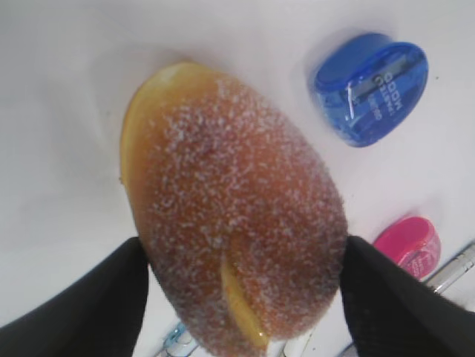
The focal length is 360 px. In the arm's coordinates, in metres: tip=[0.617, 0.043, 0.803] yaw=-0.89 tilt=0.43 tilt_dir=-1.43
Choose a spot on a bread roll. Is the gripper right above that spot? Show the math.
Bread roll: at (234, 223)
Spot straight below the gripper: (245, 262)
Gap right in the picture ≈ -0.008 m
Gap up in the picture ≈ 0.028 m
Picture right, in the arm's axes = (cos(yaw), sin(yaw)) = (cos(-0.89), sin(-0.89)) = (0.629, -0.777)
Picture up, in the arm's axes = (-sin(yaw), cos(yaw)) = (0.777, 0.629)
Move = gap right × picture right + gap up × picture up = -0.008 × (0.629, -0.777) + 0.028 × (0.777, 0.629) = (0.017, 0.024) m
Goal = tip + move = (0.617, 0.043) + (0.017, 0.024) = (0.634, 0.067) m
Length of the move = √(0.017² + 0.024²) = 0.029 m
Lined up (within 0.02 m)? 0.029 ≥ 0.02, so no
